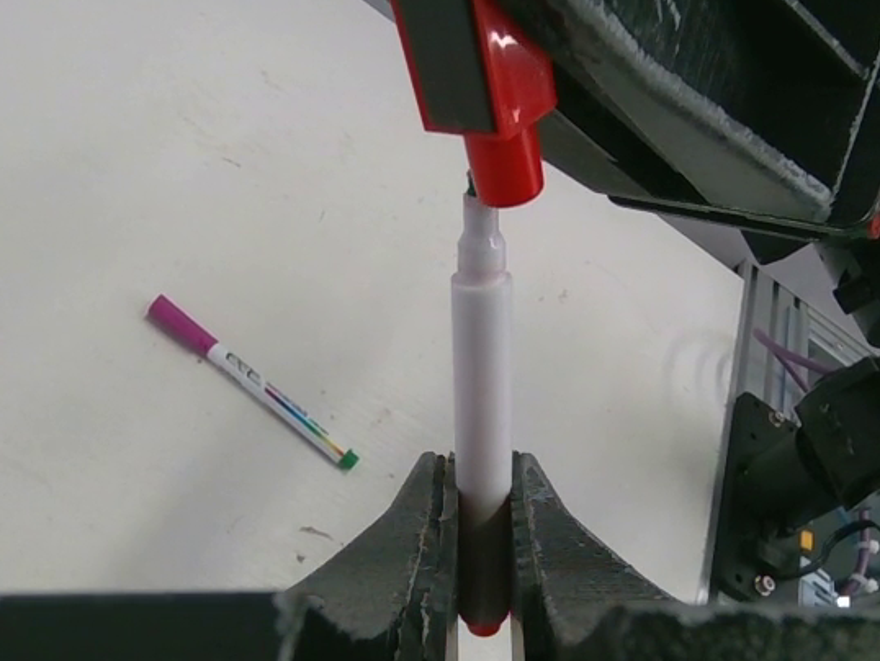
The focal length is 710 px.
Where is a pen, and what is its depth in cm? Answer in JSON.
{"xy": [172, 319], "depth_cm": 37.4}
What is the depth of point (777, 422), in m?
0.60
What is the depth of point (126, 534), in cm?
31.5
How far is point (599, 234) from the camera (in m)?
0.64
